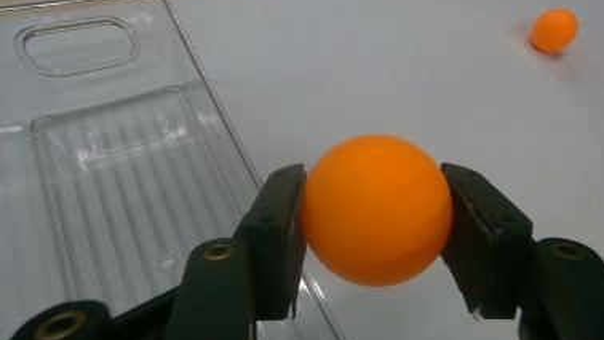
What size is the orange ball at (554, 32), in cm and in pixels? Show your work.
True size: about 3.8 cm
Opposite edges: (545, 12), (562, 47)
Size in pixels = sqrt((562 - 545)^2 + (47 - 12)^2) = 39 px
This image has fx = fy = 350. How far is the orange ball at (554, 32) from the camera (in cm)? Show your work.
Depth = focal length * true size / size in pixels = 350 * 3.8 / 39 = 34.1 cm
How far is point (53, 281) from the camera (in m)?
0.17
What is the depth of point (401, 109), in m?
0.28
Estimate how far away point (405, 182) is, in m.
0.07
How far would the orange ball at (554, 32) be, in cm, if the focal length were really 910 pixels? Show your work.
Depth = focal length * true size / size in pixels = 910 * 3.8 / 39 = 88.7 cm
